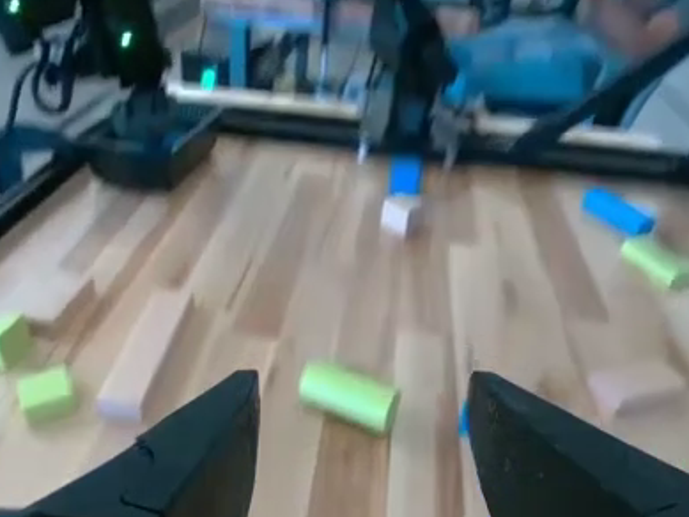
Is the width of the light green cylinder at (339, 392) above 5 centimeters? no
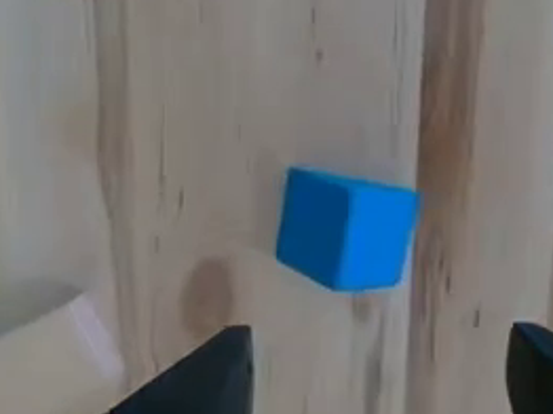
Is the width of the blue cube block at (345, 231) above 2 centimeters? yes
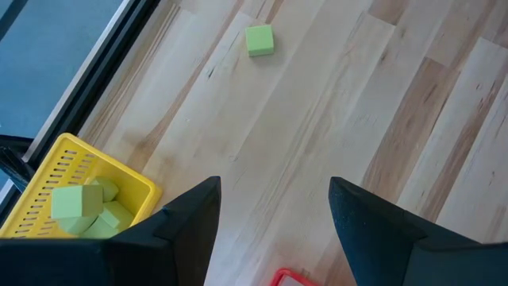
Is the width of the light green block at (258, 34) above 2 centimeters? yes
